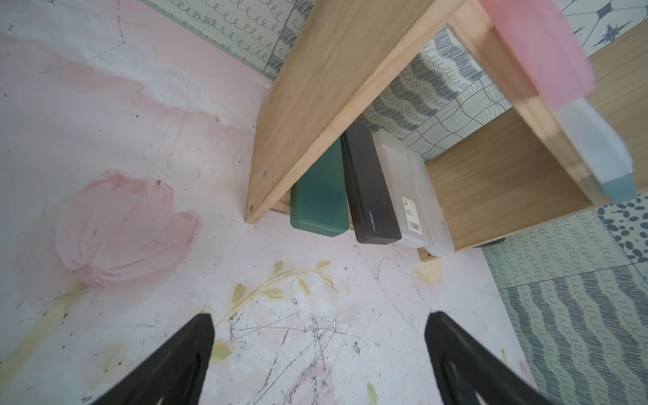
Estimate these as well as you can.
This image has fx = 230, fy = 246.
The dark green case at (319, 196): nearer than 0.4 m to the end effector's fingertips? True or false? True.
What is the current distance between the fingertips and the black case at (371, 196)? Approx. 0.248 m.
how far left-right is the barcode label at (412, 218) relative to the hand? 0.151 m right.
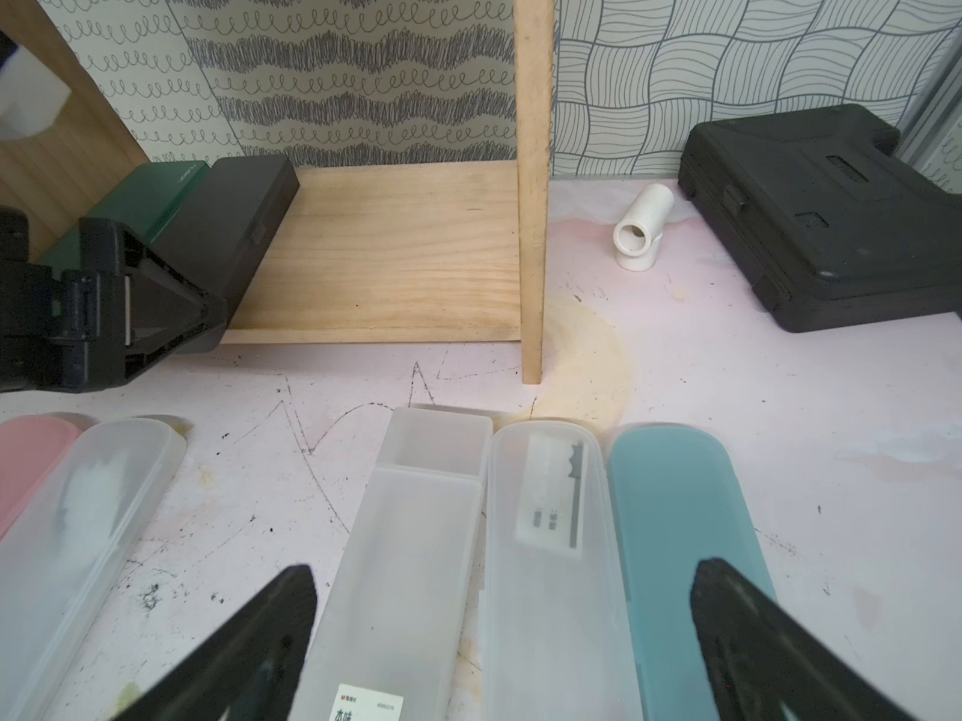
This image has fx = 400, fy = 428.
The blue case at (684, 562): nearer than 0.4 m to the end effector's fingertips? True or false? True.
